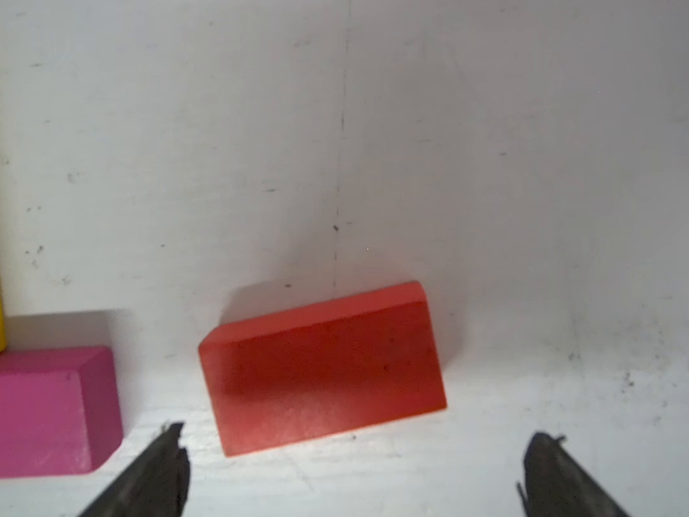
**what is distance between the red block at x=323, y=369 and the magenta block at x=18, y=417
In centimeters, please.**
Best guess: 8.3 centimeters.

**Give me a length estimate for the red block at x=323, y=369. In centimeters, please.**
Estimated 5.9 centimeters.

